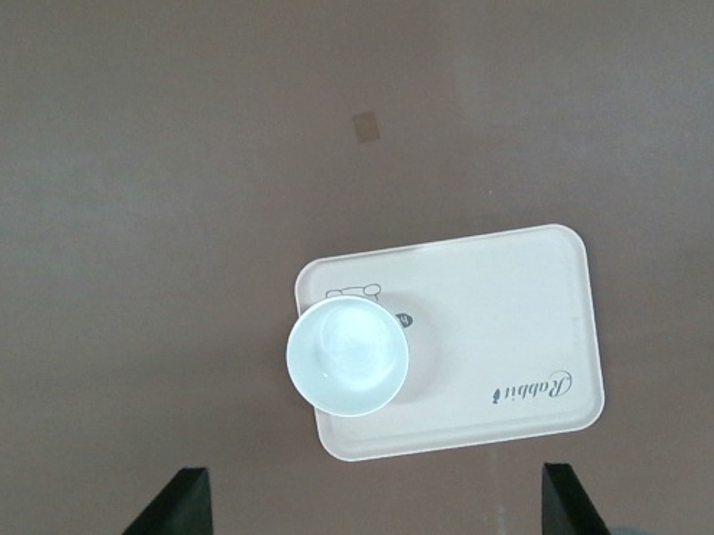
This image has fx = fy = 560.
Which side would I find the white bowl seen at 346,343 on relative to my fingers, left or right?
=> left
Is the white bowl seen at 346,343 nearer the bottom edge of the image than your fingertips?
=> no
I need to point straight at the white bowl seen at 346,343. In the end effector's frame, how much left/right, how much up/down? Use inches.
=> left: 2.4in, down: 2.2in
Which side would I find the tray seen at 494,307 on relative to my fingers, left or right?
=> right
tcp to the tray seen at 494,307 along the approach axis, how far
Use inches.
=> 16.6in
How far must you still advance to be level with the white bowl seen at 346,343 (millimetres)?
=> 412mm
